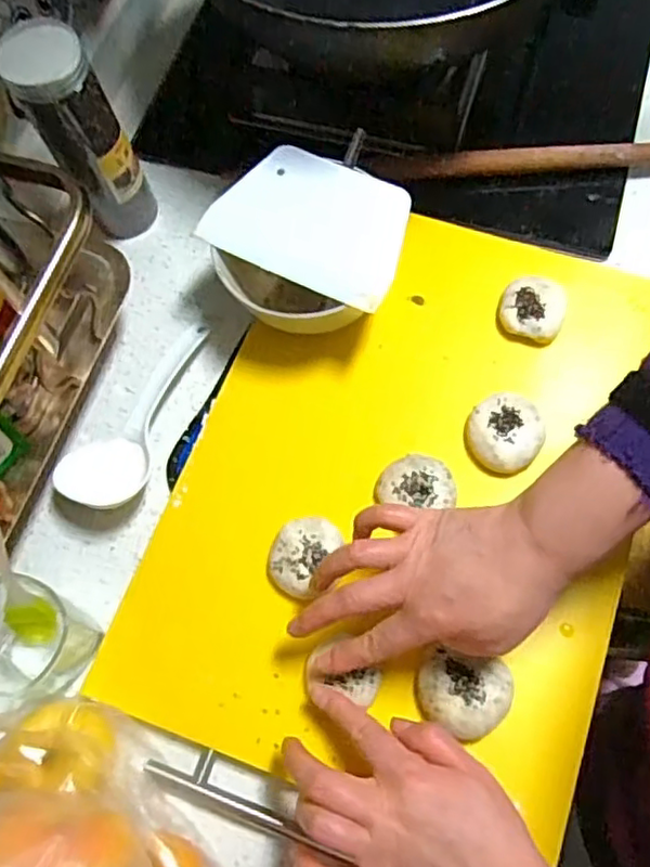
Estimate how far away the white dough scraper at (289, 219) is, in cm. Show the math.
Opposite edges: (212, 202), (393, 280)
Actual size ≈ 14.7 cm
Apparent size = √((393 - 212)² + (280 - 202)²) = 197 px
Focal length ≈ 680 px
Distance = focal length × actual size / apparent size = 680 × 14.7 / 197 = 50.7 cm
